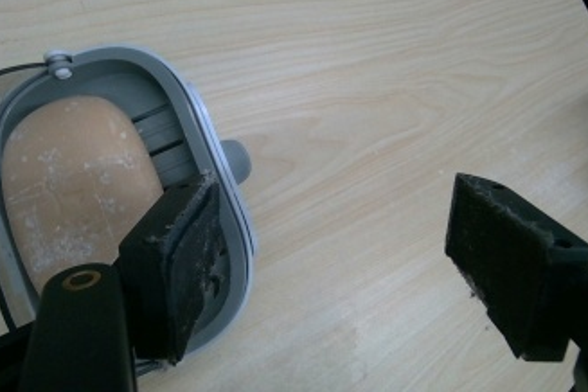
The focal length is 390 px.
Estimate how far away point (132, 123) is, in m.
0.155
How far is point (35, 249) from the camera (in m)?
0.139
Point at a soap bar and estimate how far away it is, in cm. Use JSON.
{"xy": [81, 189], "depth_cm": 13.8}
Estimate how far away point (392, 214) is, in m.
0.266
